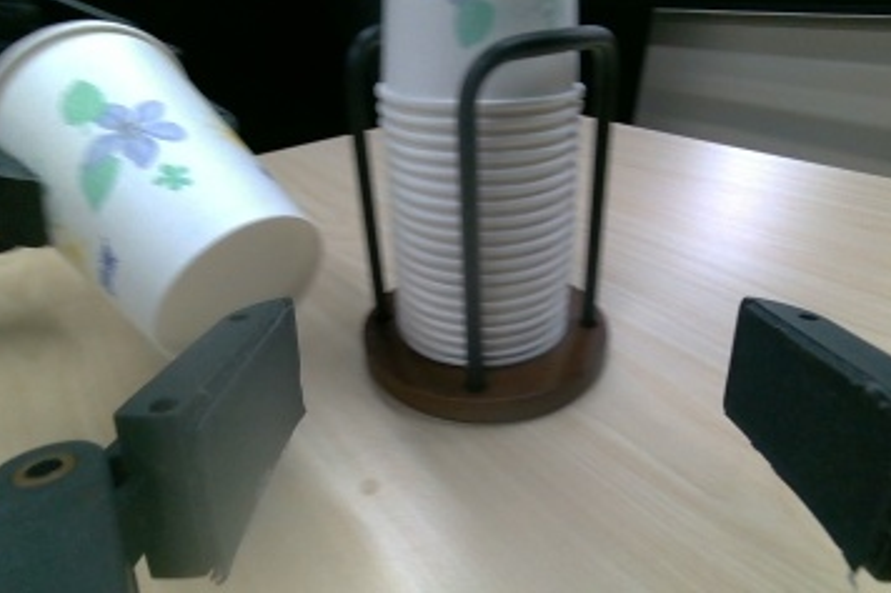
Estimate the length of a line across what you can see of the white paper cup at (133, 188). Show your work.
Real span ≈ 5.5 cm
Edge pixels: (61, 249), (218, 118)
Span in pixels = √((218 - 61)² + (249 - 118)²) = 204 px
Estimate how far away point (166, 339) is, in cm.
14.2
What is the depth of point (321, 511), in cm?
17.1
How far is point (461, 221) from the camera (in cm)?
16.7
